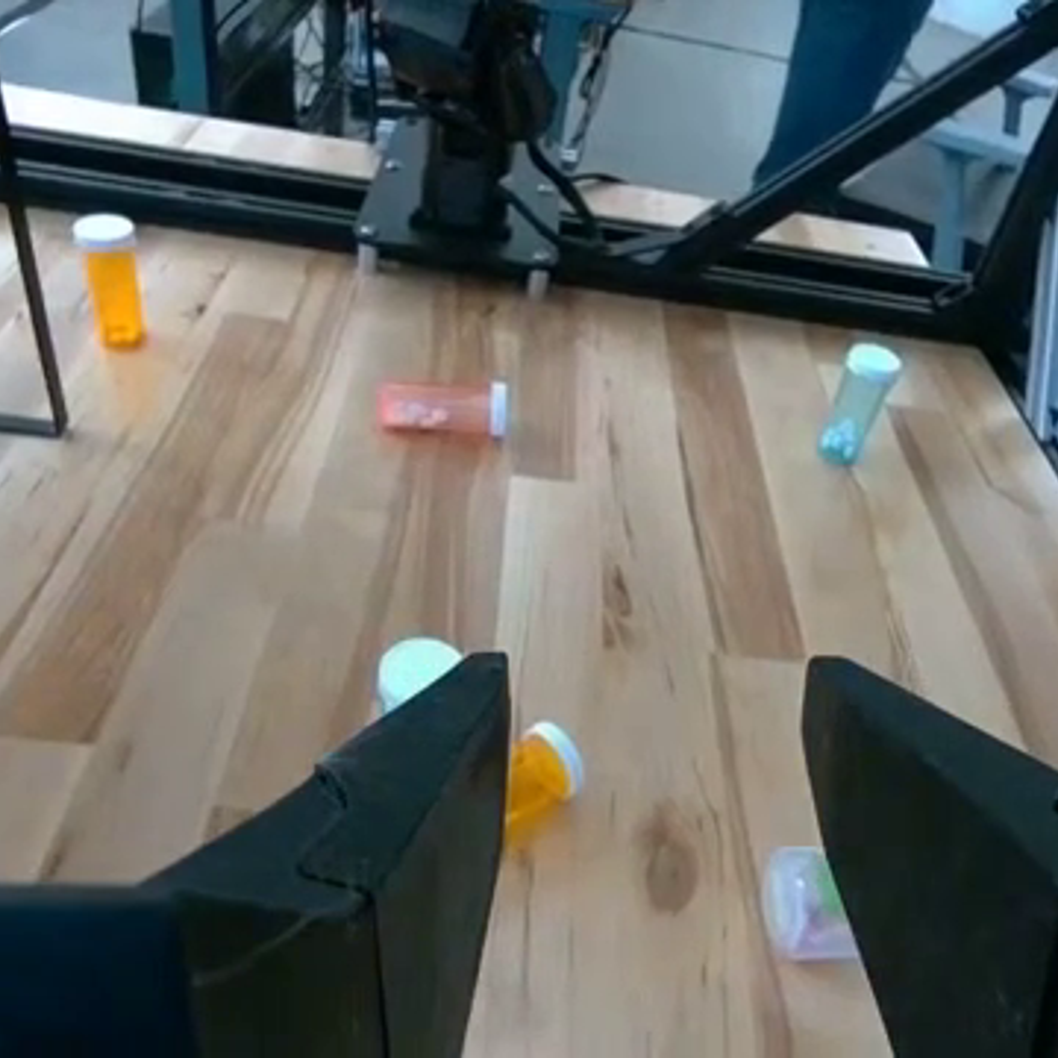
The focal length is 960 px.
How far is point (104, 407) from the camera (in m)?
0.456
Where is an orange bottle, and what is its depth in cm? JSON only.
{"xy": [545, 759], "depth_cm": 32.4}
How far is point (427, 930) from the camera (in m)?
0.067
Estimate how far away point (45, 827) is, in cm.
29.9
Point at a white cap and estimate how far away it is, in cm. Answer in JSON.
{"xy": [415, 659], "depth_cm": 29.6}
